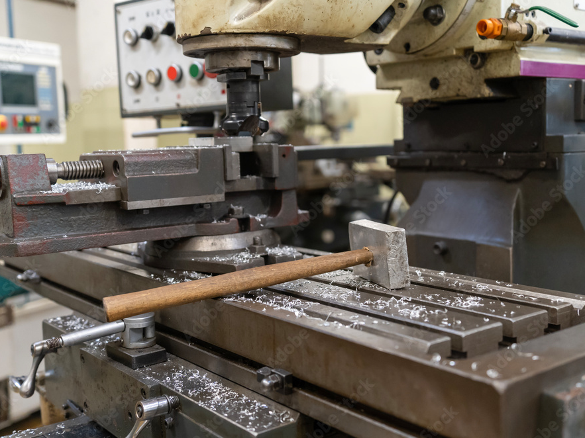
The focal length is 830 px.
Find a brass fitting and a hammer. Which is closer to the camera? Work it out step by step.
Brass fitting: pixel (505, 30), depth ≈ 112.1 cm
Hammer: pixel (364, 260), depth ≈ 95.1 cm
Depths: 95.1 < 112.1
Closer: hammer
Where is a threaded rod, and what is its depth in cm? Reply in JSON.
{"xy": [80, 170], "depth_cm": 100.7}
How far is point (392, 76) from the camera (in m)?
1.358
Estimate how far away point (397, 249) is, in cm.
93.2
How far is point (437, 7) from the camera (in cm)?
117.6
